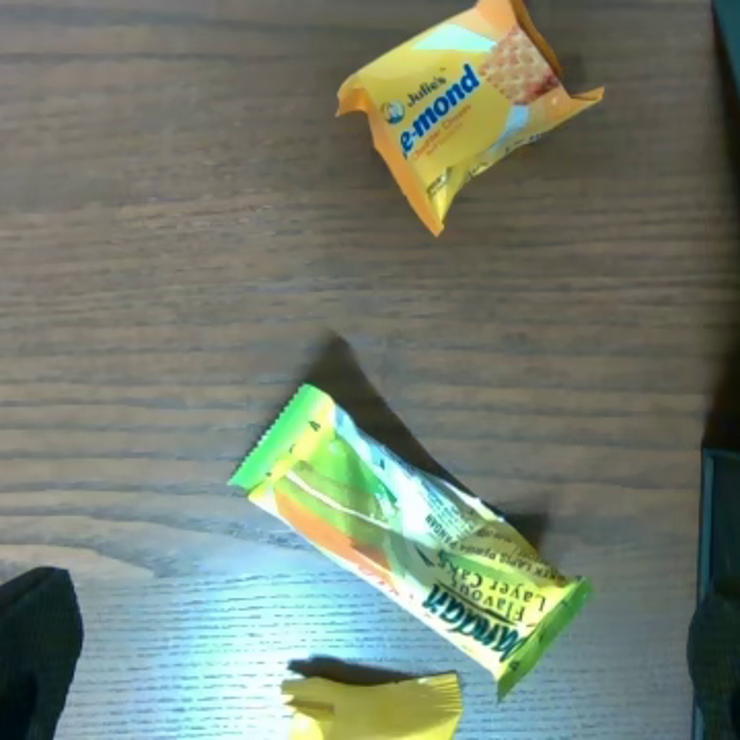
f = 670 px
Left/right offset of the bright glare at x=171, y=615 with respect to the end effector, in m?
left: 0.078 metres
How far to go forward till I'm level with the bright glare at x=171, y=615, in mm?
about 114 millimetres
